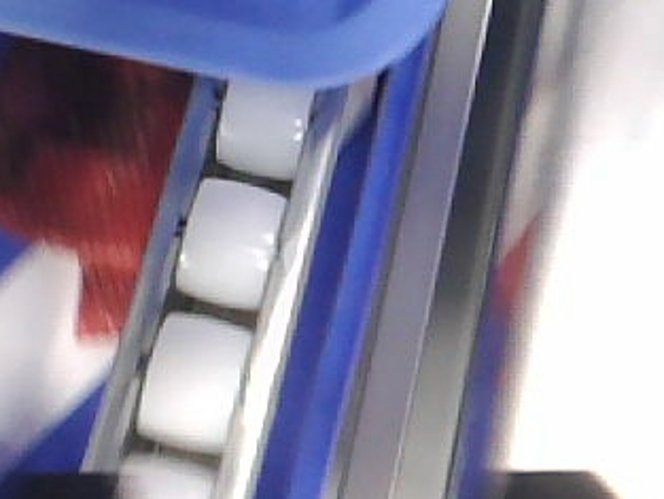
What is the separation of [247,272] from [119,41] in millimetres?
62

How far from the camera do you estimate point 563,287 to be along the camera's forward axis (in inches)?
10.40

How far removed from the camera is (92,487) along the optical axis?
0.107 metres

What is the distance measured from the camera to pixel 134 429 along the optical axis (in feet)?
0.822

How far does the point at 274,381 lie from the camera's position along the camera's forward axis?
0.810ft

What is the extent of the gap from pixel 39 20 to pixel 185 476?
4.21 inches

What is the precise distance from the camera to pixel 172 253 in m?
0.257

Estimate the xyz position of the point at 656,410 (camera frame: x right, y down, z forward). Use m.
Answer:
(0.084, 0.042, 0.273)

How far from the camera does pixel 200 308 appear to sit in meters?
0.257

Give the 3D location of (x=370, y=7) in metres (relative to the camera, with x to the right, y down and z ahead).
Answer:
(0.008, -0.053, 0.228)

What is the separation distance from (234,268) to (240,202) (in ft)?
0.055

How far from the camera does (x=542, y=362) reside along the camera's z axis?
10.33 inches

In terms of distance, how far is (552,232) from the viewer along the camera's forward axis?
267 mm

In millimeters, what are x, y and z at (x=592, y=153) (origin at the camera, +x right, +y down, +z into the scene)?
(67, -24, 271)

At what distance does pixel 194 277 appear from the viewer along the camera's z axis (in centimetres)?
24.9
